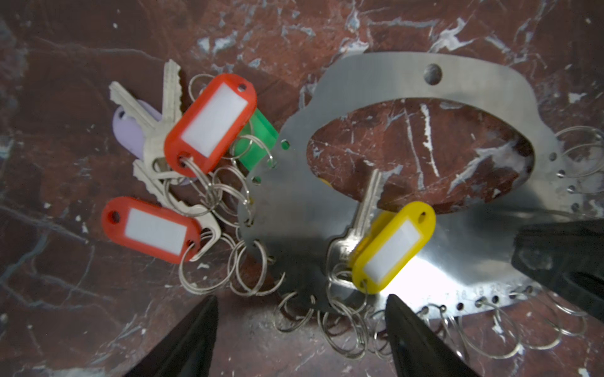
Which side of the photo is the red tag seen at <143, 226> not on, right or left?
Answer: right
Is the red tag seen at <143, 226> in the direction the gripper goes when it moves right in the camera image?
Answer: no
